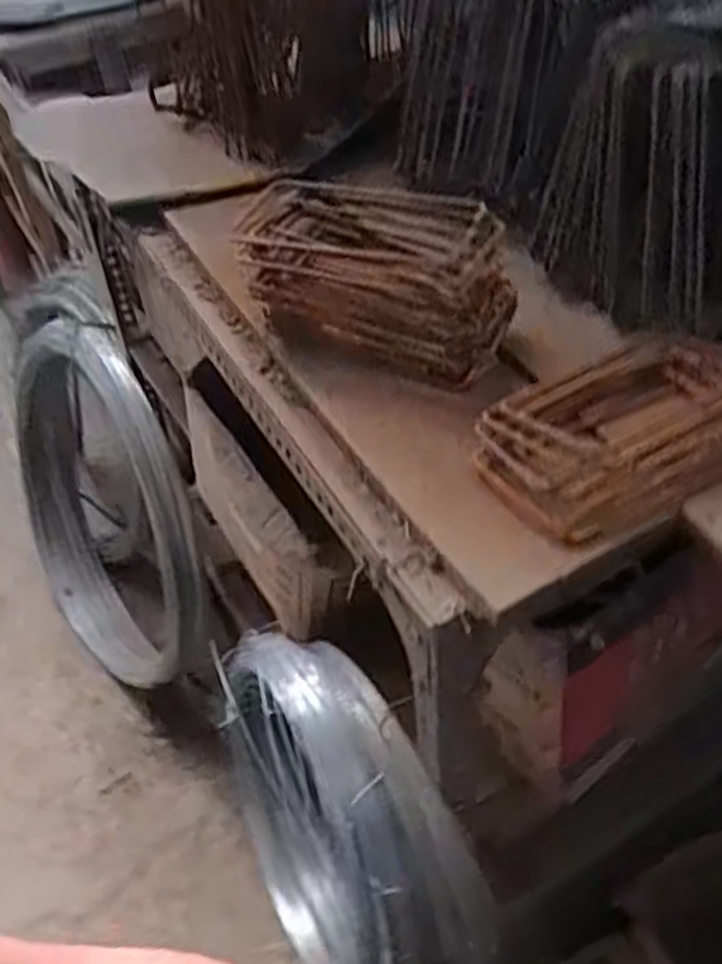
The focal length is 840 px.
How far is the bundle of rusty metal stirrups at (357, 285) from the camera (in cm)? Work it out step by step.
Edge pixels: (238, 224), (515, 315)
Actual size ~ 24.9 cm
Apparent size = sqrt((515 - 238)**2 + (315 - 224)**2) = 292 px
Depth = focal length * actual size / apparent size = 840 * 24.9 / 292 = 71.6 cm
